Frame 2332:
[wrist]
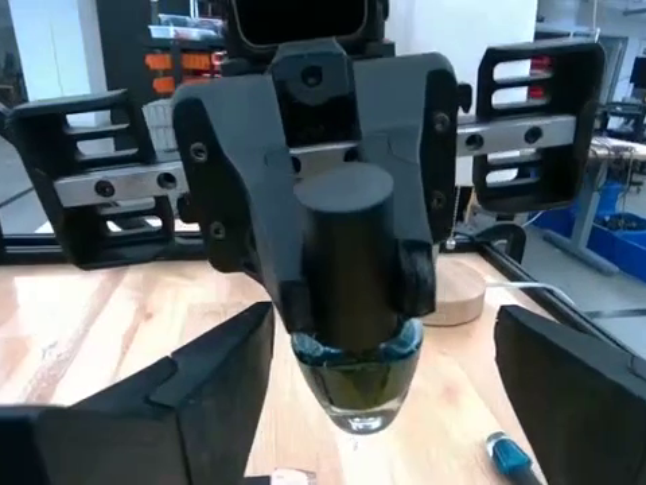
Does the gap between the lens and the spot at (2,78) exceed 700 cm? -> no
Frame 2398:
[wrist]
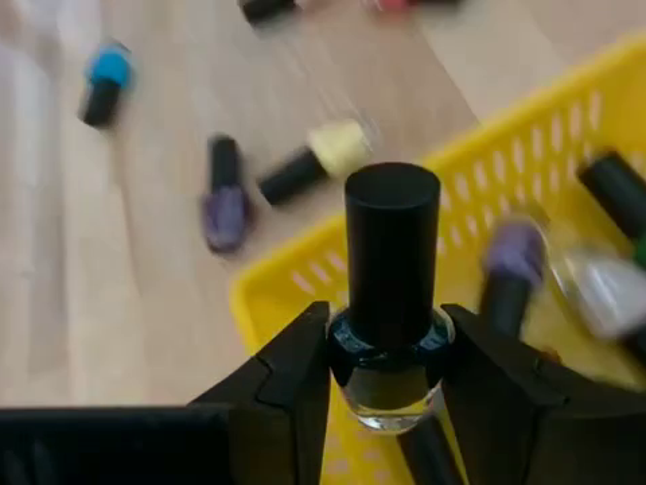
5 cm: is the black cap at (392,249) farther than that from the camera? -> yes
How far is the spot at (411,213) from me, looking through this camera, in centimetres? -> 7 cm
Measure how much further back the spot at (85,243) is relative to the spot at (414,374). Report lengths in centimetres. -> 17 cm
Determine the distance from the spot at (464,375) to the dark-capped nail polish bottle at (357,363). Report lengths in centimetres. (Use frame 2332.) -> 38 cm
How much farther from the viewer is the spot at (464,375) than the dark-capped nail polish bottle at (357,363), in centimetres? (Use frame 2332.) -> 34 cm
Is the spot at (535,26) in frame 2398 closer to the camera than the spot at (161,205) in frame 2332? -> no
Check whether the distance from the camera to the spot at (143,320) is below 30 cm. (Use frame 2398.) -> yes
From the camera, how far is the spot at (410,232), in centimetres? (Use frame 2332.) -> 8 cm
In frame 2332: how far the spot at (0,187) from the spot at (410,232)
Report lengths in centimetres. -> 411 cm
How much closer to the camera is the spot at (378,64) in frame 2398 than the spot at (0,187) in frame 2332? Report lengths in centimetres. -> 313 cm
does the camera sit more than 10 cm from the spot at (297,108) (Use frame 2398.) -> yes
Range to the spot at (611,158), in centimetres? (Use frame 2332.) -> 247 cm
